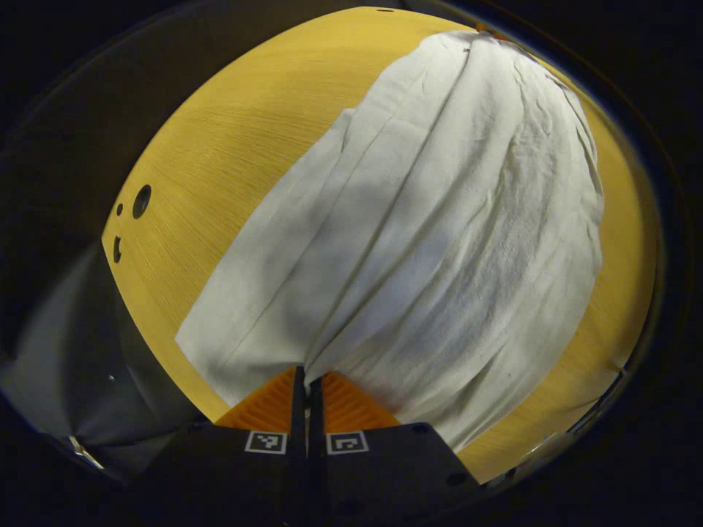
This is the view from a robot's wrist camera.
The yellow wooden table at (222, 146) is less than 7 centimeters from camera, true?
No.
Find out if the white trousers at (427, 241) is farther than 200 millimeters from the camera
No.
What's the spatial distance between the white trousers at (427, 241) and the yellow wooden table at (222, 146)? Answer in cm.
20.1
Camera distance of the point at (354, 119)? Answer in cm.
13.0
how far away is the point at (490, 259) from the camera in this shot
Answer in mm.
108
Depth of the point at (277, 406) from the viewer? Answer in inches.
3.3
